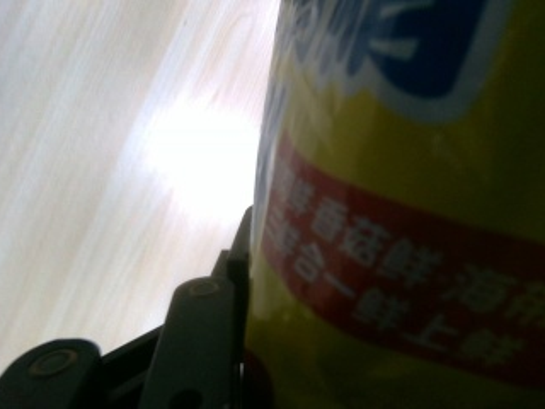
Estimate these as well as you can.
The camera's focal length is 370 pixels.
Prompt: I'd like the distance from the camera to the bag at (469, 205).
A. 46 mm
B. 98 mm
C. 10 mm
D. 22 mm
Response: A. 46 mm

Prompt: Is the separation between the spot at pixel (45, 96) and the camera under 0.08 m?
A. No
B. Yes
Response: A. No

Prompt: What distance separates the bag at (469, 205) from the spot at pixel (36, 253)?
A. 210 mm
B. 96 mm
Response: A. 210 mm

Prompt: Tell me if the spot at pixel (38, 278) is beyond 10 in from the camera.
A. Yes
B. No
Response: B. No

